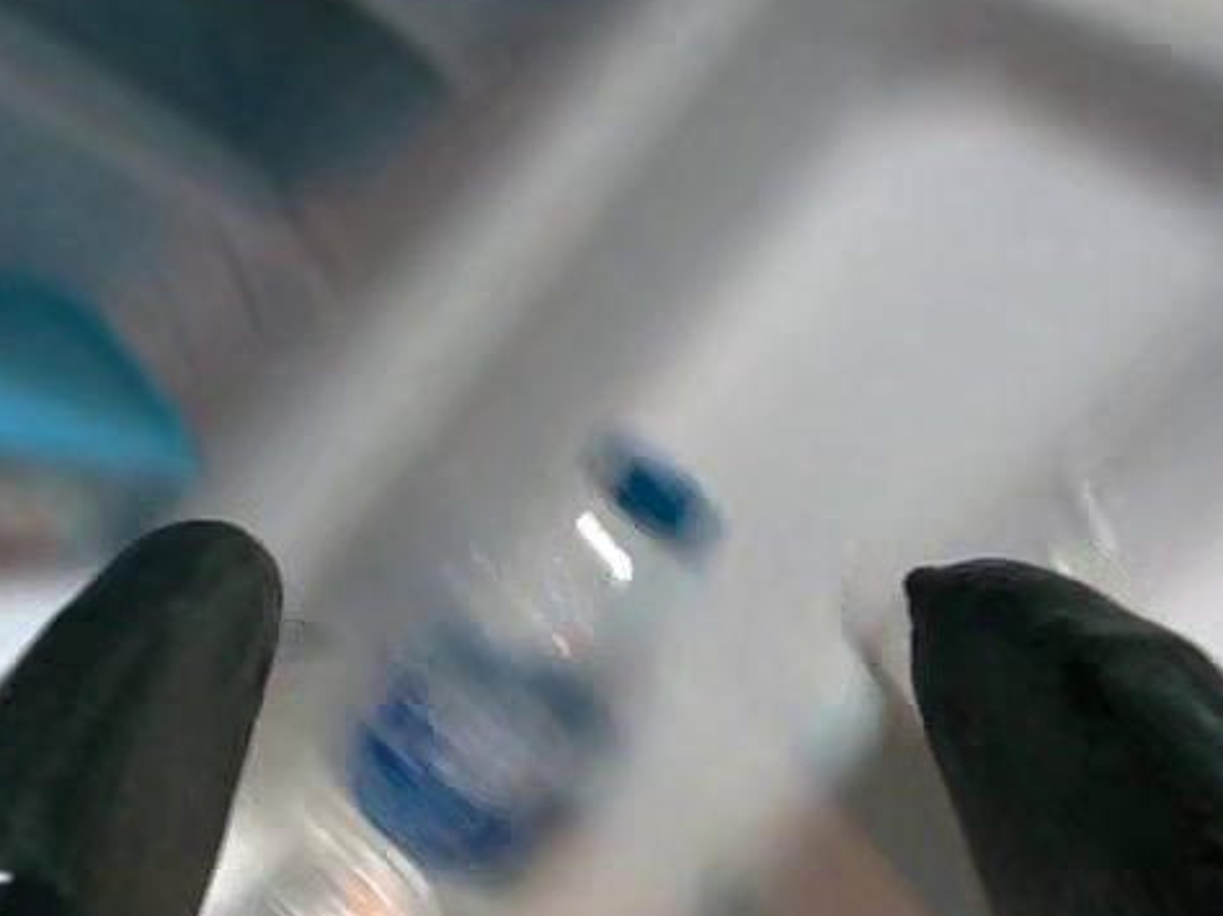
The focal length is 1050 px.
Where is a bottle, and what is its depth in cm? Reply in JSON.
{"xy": [486, 736], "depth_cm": 27.5}
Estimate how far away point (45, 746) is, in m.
0.061
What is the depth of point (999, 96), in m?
0.285
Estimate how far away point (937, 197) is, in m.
0.295
